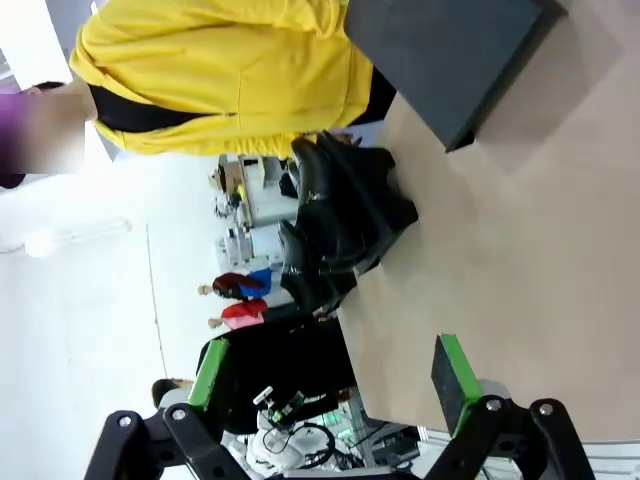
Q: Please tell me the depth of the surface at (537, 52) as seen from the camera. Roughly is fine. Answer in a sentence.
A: The distance from the camera to the surface at (537, 52) is 11 inches.
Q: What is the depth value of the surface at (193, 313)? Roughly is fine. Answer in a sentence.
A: The distance from the camera to the surface at (193, 313) is 212 inches.
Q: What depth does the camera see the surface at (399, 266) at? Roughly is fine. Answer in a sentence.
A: The surface at (399, 266) appears at a camera distance of 28 inches.
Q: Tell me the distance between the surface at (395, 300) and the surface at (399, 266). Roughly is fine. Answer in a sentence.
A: From the surface at (395, 300) to the surface at (399, 266) it is 3 inches.
